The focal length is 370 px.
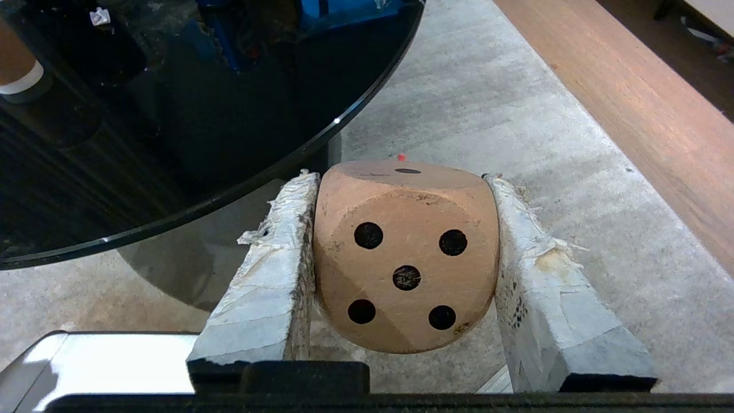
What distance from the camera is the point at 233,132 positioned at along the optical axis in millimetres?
404

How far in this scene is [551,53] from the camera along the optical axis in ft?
3.55

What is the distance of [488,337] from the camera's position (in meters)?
0.68

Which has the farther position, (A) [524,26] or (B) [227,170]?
(A) [524,26]

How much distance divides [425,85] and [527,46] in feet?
1.22

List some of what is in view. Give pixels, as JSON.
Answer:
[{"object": "beige die", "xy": [404, 257]}]

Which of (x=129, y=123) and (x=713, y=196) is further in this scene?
(x=713, y=196)

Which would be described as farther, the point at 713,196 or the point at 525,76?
the point at 525,76

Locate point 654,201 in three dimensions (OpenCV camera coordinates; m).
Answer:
(0.631, -0.020, 0.802)

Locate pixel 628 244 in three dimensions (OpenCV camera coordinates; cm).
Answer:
(53.7, 7.1, 75.0)

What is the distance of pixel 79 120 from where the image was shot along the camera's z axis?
0.43m

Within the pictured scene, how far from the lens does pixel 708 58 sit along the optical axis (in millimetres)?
1043

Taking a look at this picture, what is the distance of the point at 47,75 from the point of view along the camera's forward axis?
468mm

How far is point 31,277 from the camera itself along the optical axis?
798 mm

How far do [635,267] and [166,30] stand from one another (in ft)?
2.98

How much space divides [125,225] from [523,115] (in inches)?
35.41

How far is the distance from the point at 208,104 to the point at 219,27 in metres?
0.14

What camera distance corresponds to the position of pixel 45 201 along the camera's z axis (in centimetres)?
37.1
